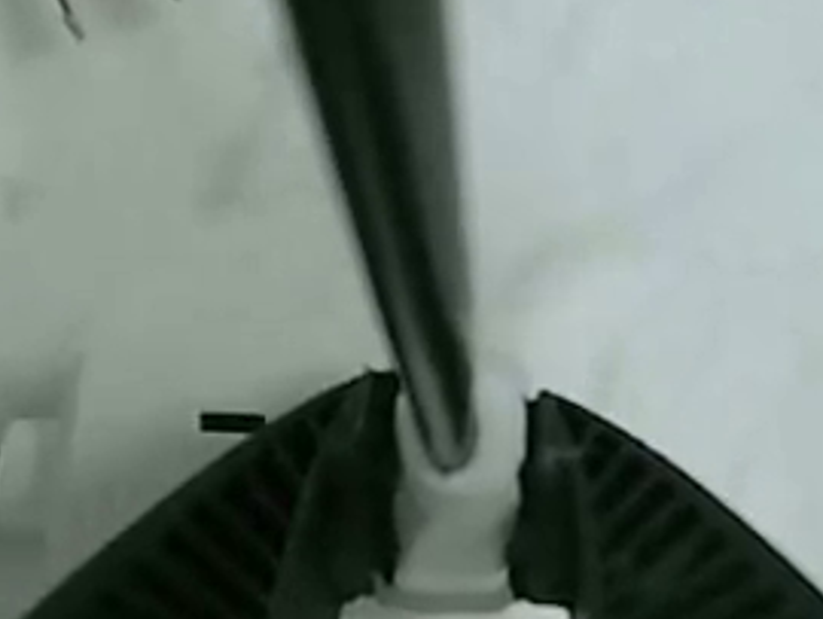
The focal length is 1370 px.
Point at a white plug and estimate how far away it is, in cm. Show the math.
Position in the image: (446, 547)
Edge pixels: (402, 483), (520, 491)
Apparent span = √((520 - 402)² + (491 - 483)²) = 118 px
Actual span ≈ 1.1 cm
Distance = focal length · actual span / apparent span = 1370 · 1.1 / 118 = 12.8 cm
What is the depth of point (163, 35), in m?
0.172
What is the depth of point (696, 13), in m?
0.178
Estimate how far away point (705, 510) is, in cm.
11.5
